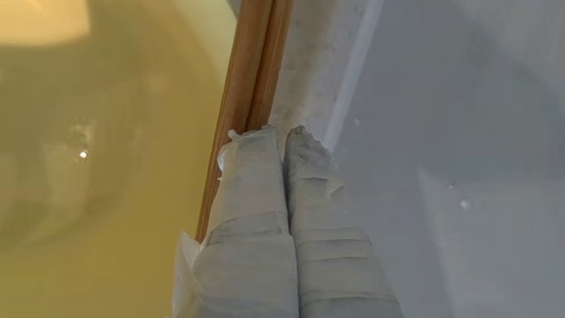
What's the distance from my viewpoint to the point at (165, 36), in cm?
It's roughly 14.1 cm from the lens.
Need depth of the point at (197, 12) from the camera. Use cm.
The camera is 13.3 cm from the point at (197, 12).
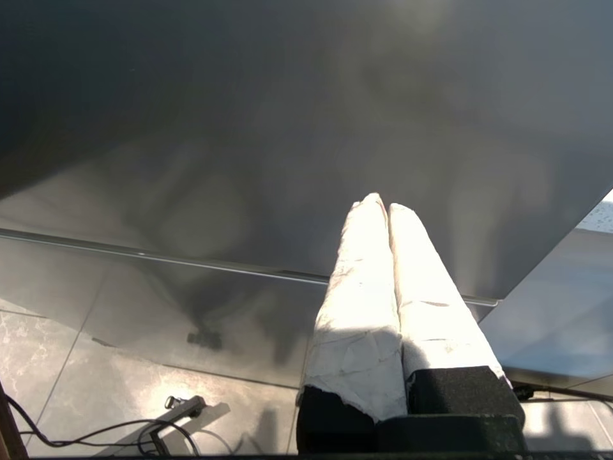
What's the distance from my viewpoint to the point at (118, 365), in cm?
It's roughly 100.7 cm from the lens.
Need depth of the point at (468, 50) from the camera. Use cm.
The camera is 16.3 cm from the point at (468, 50).
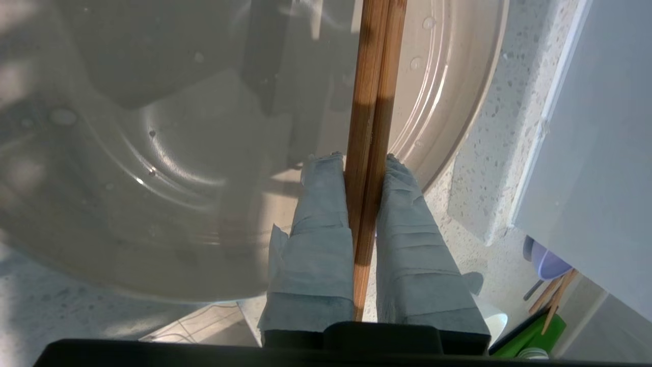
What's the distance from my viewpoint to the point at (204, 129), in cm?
It's roughly 14.1 cm from the lens.
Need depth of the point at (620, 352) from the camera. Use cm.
The camera is 62.9 cm from the point at (620, 352).
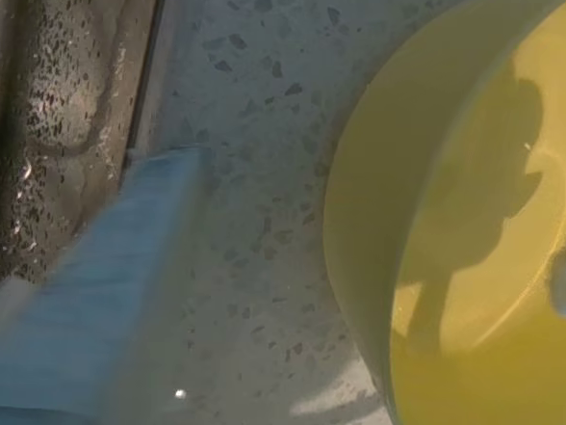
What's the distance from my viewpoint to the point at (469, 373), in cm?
It's roughly 16.4 cm from the lens.
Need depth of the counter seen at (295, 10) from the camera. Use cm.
The camera is 12.4 cm from the counter seen at (295, 10).
